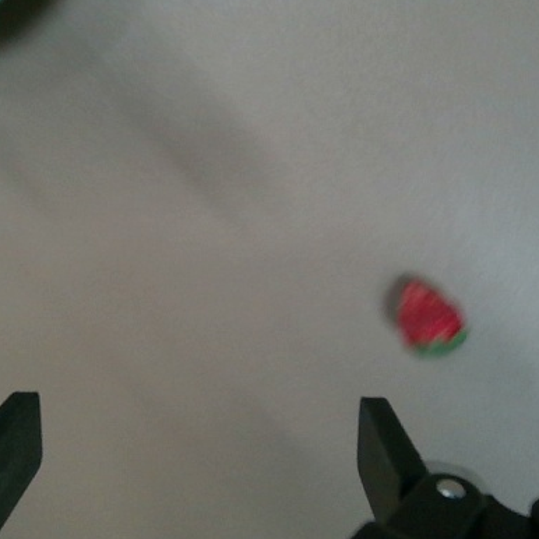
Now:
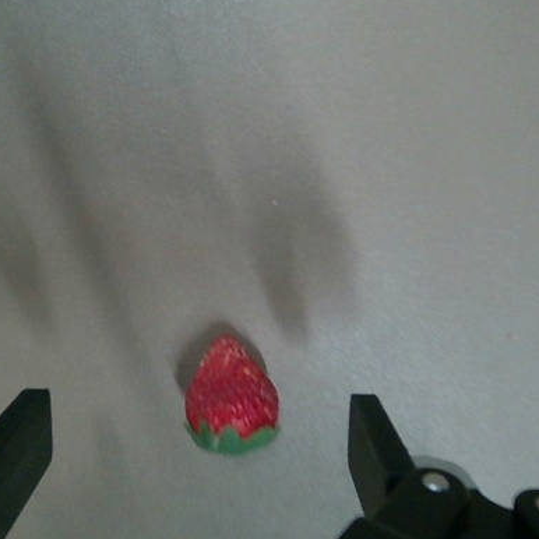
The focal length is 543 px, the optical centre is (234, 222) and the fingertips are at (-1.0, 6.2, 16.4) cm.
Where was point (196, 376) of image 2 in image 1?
[401, 311]
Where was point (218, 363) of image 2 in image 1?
[414, 300]
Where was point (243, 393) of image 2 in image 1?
[438, 312]
